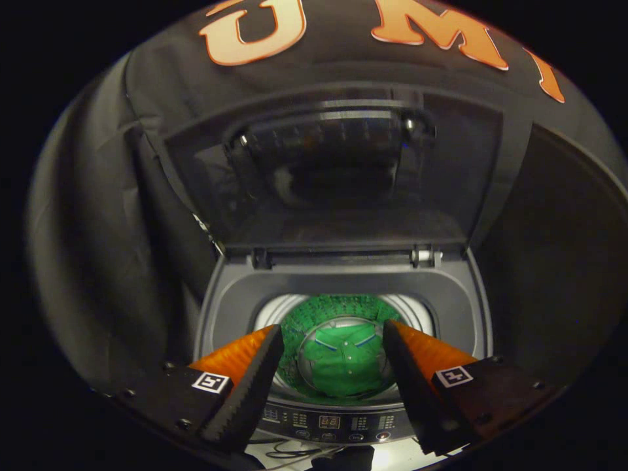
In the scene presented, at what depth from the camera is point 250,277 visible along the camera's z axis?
288 mm

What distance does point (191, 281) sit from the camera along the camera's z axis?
0.781 m

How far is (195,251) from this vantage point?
2.481 ft

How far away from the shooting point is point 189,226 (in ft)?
2.272

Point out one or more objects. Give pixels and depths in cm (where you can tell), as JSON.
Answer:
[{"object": "washing machine", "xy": [234, 308], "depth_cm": 28.0}, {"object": "green shirt", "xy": [344, 366]}, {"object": "control panel", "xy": [332, 424]}, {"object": "lid", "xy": [332, 176]}, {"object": "drum", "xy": [299, 314]}, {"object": "black cloth wall", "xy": [95, 229]}]

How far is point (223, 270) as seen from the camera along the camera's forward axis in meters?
0.303

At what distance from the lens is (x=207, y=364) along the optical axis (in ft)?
0.268

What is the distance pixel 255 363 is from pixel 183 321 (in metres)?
0.790

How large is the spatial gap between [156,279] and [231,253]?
49.6cm

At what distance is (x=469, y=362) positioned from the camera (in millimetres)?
66

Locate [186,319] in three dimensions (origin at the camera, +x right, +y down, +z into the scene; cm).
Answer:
(-52.2, 38.0, 66.8)

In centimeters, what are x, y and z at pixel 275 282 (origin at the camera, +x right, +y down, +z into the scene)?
(-5.8, 8.0, 30.1)

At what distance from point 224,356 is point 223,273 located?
224mm

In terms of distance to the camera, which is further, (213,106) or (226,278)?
(213,106)

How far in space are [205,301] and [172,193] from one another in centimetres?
53.5

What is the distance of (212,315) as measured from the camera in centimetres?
24.9
